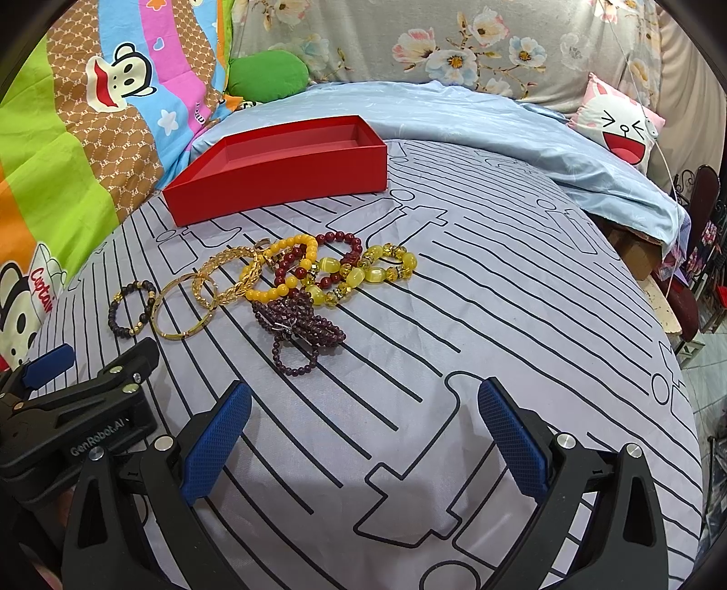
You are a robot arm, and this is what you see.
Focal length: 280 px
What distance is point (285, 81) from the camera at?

Somewhere near 31.8 inches.

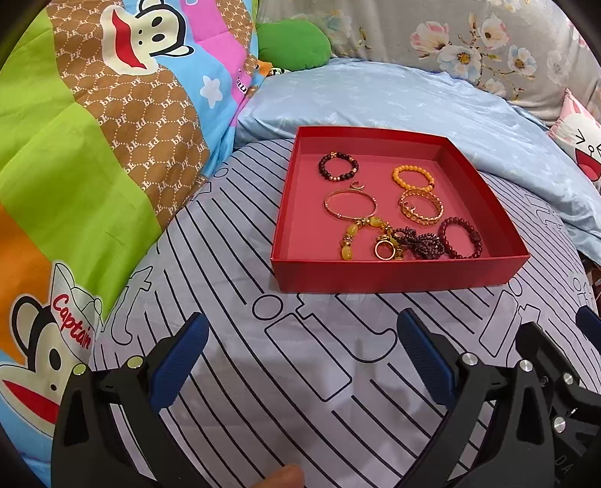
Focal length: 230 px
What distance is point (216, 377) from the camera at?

Somewhere near 6.0 inches.

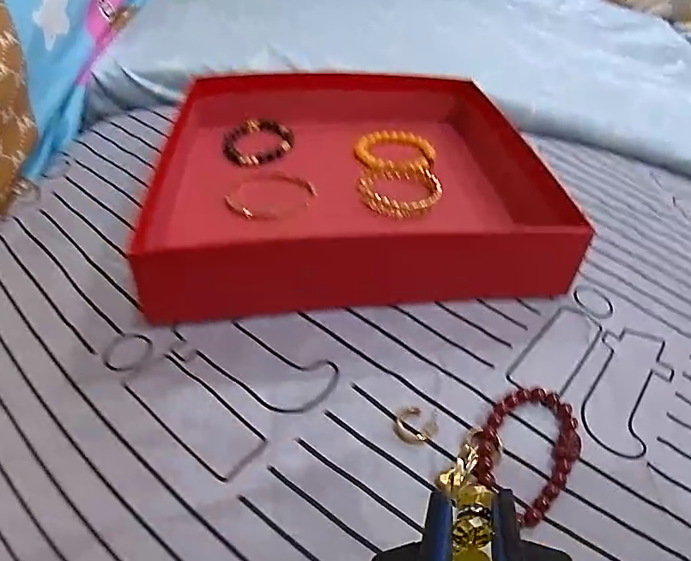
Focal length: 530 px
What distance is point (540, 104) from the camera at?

Somewhere near 18.3 inches.

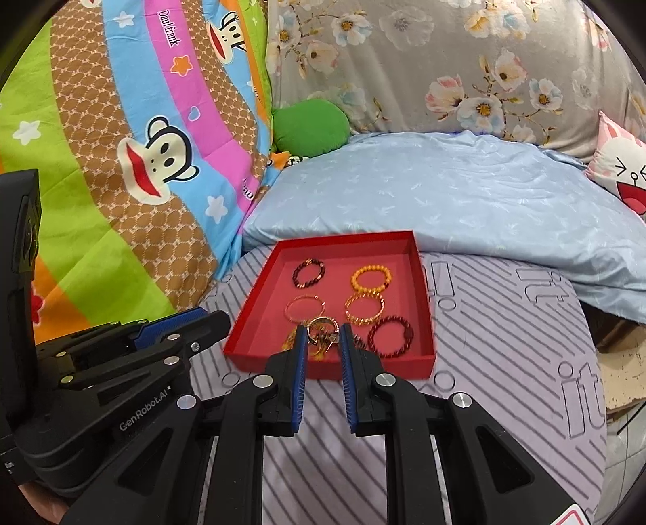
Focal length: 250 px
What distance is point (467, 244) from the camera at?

Somewhere near 14.8 inches.

